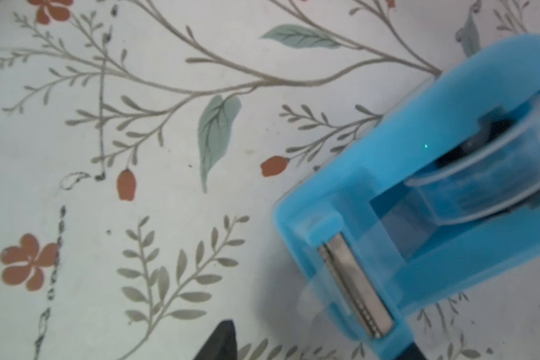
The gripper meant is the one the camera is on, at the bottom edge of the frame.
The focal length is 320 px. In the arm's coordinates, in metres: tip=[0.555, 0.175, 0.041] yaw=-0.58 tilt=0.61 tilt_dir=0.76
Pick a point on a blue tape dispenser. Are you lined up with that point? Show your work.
Blue tape dispenser: pixel (483, 174)
Going straight down, the gripper lands at: (302, 320)
Offset right in the picture: about 0.037 m
Offset up in the picture: about 0.046 m
Picture right, in the arm's axes = (cos(yaw), sin(yaw)) = (cos(-0.58), sin(-0.58)) = (0.836, -0.548)
Picture up, in the arm's axes = (-sin(yaw), cos(yaw)) = (0.548, 0.836)
Move = offset right * picture right + offset up * picture up = 0.037 * (0.836, -0.548) + 0.046 * (0.548, 0.836) = (0.056, 0.018) m
New position = tip + move = (0.555, 0.175) + (0.056, 0.018) = (0.611, 0.193) m
Length of the move = sqrt(0.056^2 + 0.018^2) = 0.059 m
Lined up (within 0.02 m)? 0.059 >= 0.02, so no
